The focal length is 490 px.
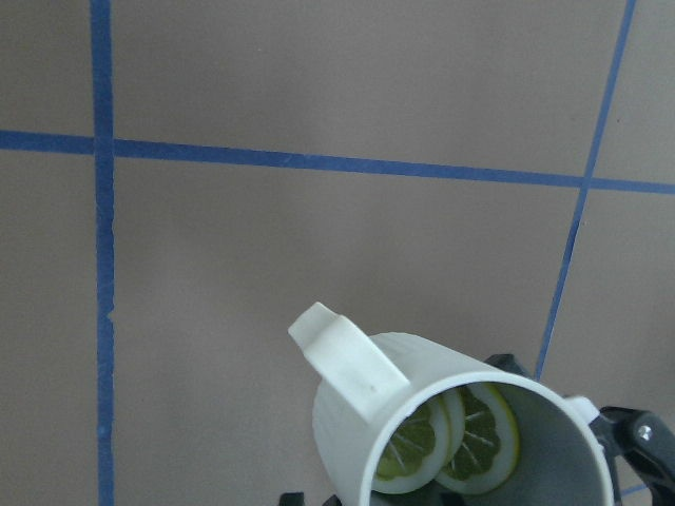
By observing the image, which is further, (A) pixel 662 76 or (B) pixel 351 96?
(A) pixel 662 76

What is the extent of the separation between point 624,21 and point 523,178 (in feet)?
0.505

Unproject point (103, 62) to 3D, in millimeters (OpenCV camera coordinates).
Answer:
(-126, -104, 264)

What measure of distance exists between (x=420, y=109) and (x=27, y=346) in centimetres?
29.6

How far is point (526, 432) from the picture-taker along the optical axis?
209 mm

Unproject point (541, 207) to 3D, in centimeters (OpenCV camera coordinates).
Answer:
(17.7, -4.2, 42.7)

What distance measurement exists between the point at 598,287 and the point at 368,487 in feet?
1.372

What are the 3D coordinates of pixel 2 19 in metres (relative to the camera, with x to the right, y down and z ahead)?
(-0.167, -0.118, 0.241)

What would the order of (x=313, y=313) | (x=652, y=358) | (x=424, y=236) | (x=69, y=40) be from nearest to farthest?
(x=313, y=313) → (x=69, y=40) → (x=424, y=236) → (x=652, y=358)

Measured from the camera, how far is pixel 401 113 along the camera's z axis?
34.5cm

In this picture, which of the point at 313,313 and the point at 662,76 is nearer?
the point at 313,313

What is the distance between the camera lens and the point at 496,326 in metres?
0.447

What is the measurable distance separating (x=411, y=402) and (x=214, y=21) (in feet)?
0.783

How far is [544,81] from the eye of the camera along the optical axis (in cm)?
38.8

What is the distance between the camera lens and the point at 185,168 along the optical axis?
0.975 feet

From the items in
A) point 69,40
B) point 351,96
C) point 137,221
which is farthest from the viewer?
point 351,96

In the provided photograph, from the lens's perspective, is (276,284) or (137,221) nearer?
(137,221)

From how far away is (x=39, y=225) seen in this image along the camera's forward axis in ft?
0.900

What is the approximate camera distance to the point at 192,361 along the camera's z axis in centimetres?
33.5

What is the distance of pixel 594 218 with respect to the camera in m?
0.458

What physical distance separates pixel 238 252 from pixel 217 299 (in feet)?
0.116

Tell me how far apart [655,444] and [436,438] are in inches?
3.92

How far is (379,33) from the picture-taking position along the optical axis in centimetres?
32.1
